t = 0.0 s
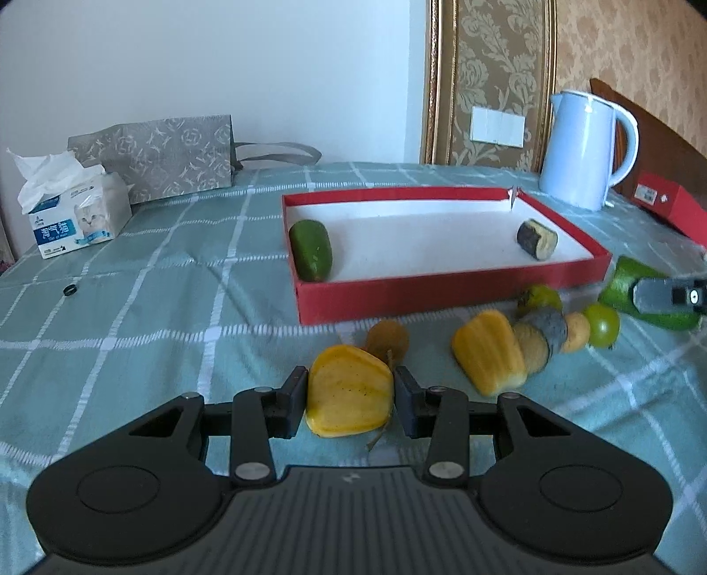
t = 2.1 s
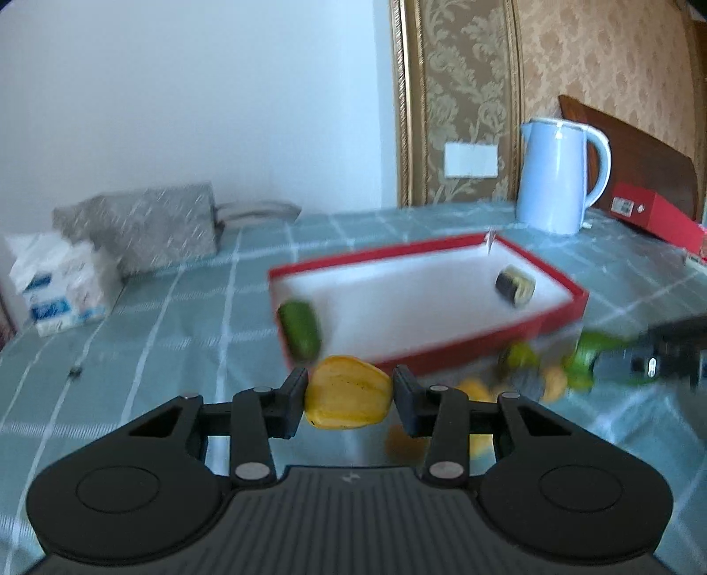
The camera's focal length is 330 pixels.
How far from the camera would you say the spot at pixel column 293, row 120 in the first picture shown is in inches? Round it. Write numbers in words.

Twenty-eight inches.

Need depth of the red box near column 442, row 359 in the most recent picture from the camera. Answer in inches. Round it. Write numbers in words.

Ten inches.

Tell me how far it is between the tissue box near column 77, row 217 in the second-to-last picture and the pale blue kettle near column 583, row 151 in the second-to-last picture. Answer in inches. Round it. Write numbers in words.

Thirty-three inches.

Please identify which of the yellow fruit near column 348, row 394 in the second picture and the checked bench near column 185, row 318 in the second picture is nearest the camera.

The yellow fruit.

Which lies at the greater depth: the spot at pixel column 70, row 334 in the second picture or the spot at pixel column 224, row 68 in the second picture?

The spot at pixel column 224, row 68 in the second picture.

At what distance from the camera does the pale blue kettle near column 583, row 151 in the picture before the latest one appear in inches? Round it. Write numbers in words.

Nineteen inches.

